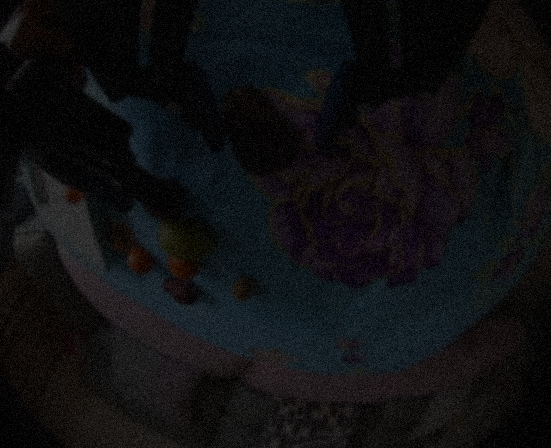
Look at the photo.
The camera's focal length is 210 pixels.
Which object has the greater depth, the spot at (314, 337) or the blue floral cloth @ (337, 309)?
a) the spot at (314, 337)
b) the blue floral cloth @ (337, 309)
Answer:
a
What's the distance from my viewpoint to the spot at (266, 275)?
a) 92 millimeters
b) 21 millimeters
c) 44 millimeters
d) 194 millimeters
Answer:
d
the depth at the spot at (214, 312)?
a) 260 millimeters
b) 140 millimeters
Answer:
a
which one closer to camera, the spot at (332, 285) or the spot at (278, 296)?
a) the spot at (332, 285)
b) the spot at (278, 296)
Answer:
a
